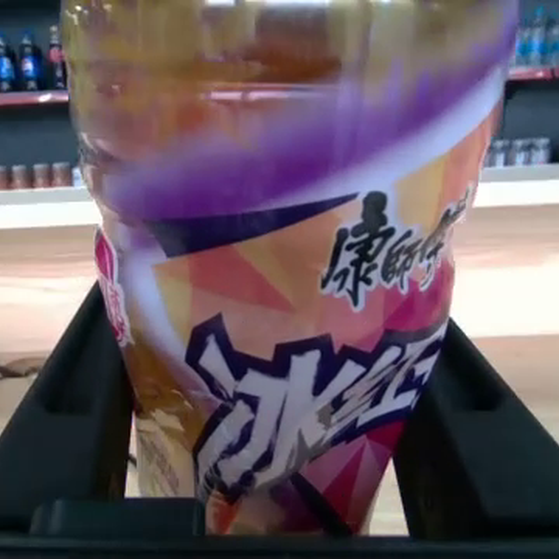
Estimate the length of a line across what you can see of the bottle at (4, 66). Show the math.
Physical span: about 17.3 cm
Opposite edges: (2, 34), (7, 90)
Apparent span = sqrt((7 - 2)^2 + (90 - 34)^2) = 56 px
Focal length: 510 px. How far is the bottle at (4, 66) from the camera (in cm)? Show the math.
Distance from the camera = focal length * physical span / apparent span = 510 * 17.3 / 56 = 157.6 cm
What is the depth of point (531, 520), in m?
0.064
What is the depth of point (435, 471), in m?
0.080
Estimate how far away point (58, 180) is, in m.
1.743
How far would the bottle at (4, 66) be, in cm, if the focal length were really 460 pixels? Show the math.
Distance from the camera = focal length * physical span / apparent span = 460 * 17.3 / 56 = 142.1 cm
